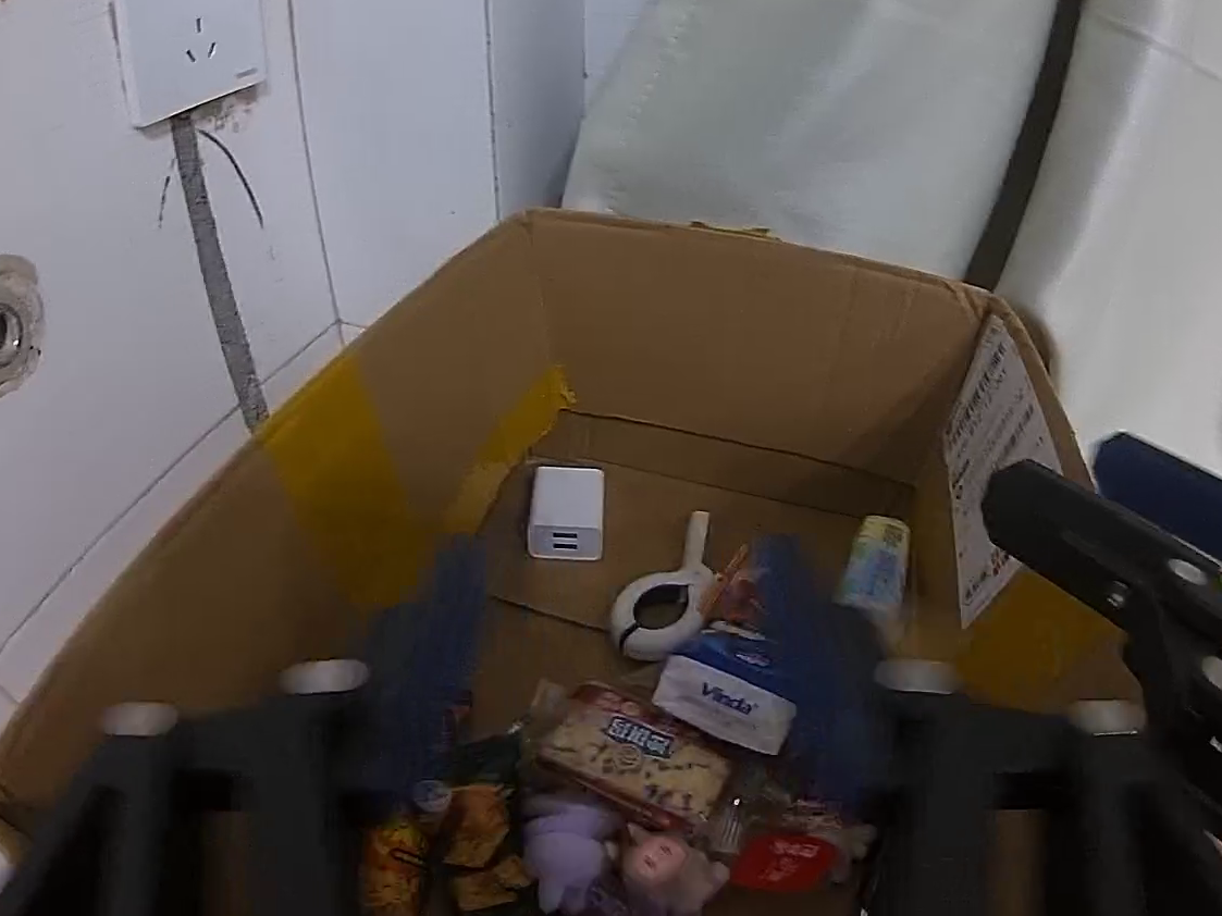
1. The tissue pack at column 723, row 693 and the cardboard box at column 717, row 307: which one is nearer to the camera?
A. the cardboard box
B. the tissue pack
B. the tissue pack
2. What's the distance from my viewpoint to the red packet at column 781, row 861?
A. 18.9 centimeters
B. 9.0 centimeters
A. 18.9 centimeters
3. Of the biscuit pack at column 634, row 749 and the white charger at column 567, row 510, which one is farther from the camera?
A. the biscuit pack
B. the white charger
B. the white charger
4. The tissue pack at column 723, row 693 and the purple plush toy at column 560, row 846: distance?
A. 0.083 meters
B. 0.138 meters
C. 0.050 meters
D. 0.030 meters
A. 0.083 meters
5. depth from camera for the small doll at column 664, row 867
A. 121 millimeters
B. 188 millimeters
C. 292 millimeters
B. 188 millimeters
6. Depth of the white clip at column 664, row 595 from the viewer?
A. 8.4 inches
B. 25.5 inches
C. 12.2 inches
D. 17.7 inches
C. 12.2 inches
